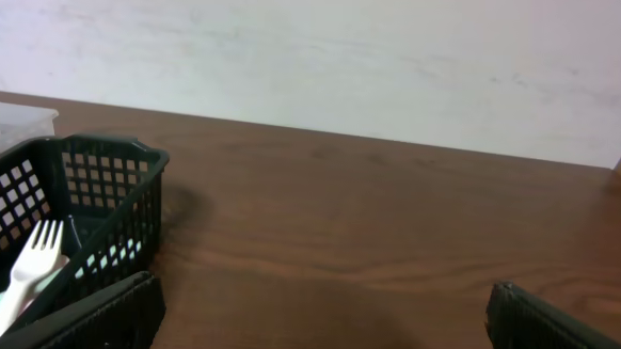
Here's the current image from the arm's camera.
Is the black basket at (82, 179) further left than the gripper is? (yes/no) yes
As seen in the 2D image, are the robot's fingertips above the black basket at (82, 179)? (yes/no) no
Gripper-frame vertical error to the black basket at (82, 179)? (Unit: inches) 2.7 in down
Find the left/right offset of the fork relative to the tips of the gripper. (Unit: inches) 8.7 in left
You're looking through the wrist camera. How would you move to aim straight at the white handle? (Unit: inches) 8.4 in left; 4.3 in down
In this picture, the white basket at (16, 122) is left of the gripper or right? left
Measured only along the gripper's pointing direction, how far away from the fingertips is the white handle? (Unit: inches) 3.9 in
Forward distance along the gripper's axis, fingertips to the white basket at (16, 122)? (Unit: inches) 10.7 in
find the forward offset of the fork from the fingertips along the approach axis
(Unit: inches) 5.3 in
